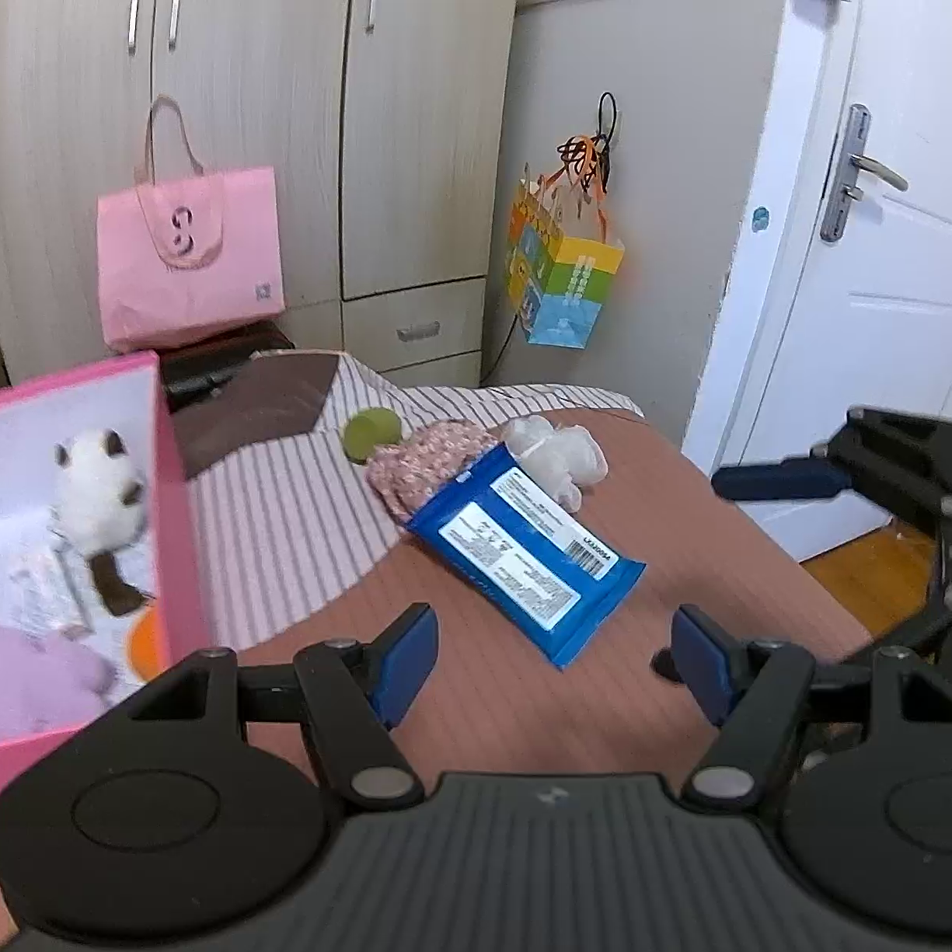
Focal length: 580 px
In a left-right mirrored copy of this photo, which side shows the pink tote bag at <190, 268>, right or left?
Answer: right
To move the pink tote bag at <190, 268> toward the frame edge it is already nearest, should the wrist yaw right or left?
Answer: right
